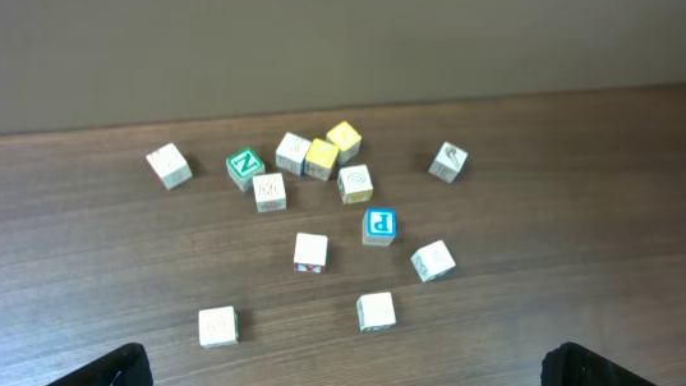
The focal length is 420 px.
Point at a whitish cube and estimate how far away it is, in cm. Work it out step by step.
Position in the image: (374, 304)
Edge pixels: (374, 295), (378, 329)
Apparent size = √((378 − 374)² + (329 − 295)²) = 34 px
Physical size ≈ 3.2 cm
Depth = focal length × physical size ÷ apparent size = 420 × 3.2 ÷ 34 = 39.5 cm
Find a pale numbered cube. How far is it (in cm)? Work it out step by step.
Position in the image: (432, 260)
Edge pixels: (417, 269), (448, 252)
Apparent size = √((448 − 417)² + (269 − 252)²) = 35 px
Physical size ≈ 3.6 cm
Depth = focal length × physical size ÷ apparent size = 420 × 3.6 ÷ 35 = 43.2 cm
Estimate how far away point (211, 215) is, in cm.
43.8
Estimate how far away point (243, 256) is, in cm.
42.5
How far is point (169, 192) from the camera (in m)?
0.44
